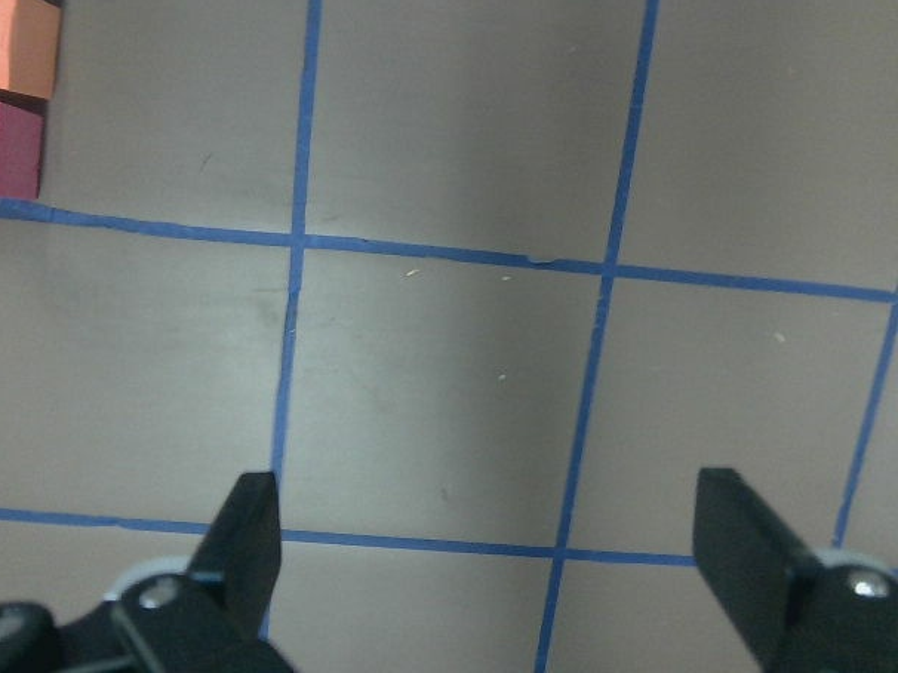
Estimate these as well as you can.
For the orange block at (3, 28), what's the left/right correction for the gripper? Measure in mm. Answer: Looks like 286 mm to the left.
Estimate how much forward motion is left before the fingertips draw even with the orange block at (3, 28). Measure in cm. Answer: The orange block at (3, 28) is 30.0 cm ahead.
